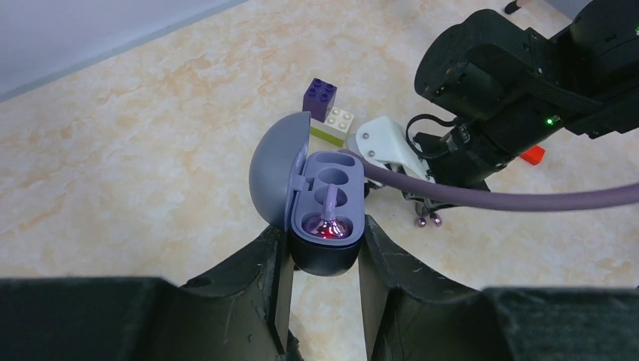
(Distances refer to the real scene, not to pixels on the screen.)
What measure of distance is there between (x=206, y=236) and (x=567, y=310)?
395 mm

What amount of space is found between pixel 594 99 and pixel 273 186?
223 mm

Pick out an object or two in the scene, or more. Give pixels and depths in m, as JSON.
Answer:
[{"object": "charging case", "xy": [273, 177], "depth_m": 0.119}, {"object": "shiny purple earbud", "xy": [327, 226], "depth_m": 0.113}]

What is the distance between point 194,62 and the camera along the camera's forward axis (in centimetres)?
49.3

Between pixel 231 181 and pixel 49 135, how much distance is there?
0.25m

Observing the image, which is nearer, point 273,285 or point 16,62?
point 273,285

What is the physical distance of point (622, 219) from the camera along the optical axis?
45.5 cm

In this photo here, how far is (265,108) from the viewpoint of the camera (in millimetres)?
471

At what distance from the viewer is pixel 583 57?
217 millimetres

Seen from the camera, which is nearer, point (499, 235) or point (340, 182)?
point (340, 182)

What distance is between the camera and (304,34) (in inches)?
21.27

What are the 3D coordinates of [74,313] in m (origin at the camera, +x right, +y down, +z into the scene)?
(-0.025, 0.013, 0.032)

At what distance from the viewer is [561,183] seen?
18.50 inches

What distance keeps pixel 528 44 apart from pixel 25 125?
569mm

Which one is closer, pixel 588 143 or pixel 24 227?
pixel 24 227

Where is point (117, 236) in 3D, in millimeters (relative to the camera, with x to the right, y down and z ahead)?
(-241, 65, 376)

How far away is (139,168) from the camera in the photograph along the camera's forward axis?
414 mm

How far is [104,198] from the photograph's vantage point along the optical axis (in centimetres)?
39.3
